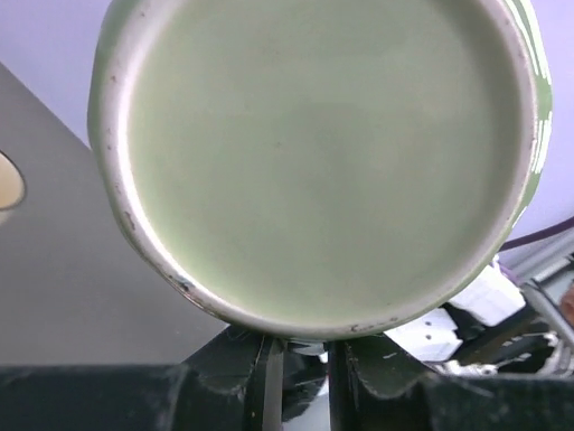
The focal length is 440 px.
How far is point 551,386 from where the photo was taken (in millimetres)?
31

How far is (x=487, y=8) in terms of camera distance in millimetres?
62

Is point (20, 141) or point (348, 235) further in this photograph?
point (20, 141)

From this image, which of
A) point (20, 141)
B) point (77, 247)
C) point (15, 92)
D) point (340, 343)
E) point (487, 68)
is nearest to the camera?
point (487, 68)

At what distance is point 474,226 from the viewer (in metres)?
0.07

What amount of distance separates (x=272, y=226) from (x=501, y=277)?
18.77 inches

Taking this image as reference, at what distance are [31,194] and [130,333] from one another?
202 millimetres

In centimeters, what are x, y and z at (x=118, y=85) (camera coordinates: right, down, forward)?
(-2.5, -2.0, 6.8)

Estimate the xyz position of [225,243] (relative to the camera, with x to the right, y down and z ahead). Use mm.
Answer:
(-11, 5, 79)

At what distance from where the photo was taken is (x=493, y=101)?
6.8cm

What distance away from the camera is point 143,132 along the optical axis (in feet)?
0.23

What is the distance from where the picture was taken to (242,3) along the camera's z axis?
66mm

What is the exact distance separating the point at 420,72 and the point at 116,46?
0.05m

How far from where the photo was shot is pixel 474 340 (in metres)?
0.53

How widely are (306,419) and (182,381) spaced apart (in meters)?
0.69

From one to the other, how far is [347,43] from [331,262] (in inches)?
1.45

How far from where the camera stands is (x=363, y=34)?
0.07 meters

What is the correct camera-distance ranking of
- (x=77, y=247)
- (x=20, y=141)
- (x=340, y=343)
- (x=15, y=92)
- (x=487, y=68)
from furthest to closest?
(x=15, y=92), (x=20, y=141), (x=77, y=247), (x=340, y=343), (x=487, y=68)

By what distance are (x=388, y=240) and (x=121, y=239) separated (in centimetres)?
57.6

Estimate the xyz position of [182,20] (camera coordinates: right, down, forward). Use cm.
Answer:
(-1.5, -2.8, 6.6)

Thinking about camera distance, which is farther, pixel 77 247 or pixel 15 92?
pixel 15 92

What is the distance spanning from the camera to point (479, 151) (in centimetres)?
7.1

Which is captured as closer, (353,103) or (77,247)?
(353,103)
